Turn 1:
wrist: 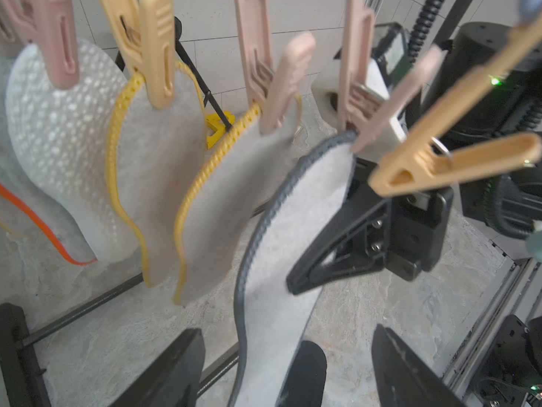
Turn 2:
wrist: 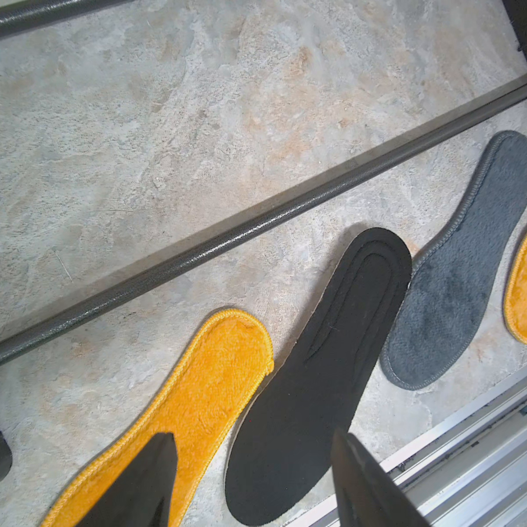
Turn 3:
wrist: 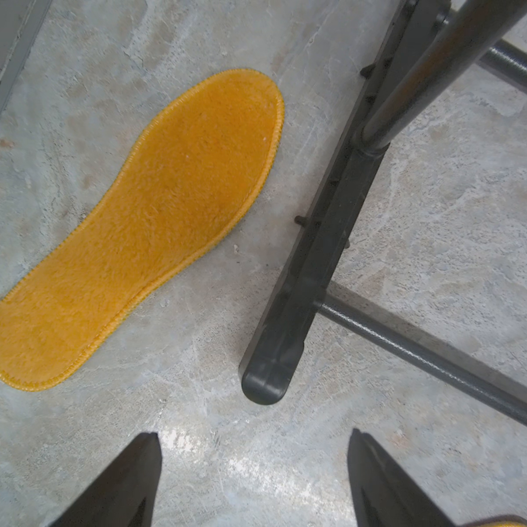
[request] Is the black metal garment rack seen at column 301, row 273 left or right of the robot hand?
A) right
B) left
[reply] A
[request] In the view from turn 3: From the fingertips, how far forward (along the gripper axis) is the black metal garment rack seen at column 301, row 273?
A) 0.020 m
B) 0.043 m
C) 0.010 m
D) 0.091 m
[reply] D
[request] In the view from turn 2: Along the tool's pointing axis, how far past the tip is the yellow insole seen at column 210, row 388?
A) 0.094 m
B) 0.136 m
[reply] A
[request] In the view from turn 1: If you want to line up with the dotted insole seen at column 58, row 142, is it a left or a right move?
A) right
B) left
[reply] B
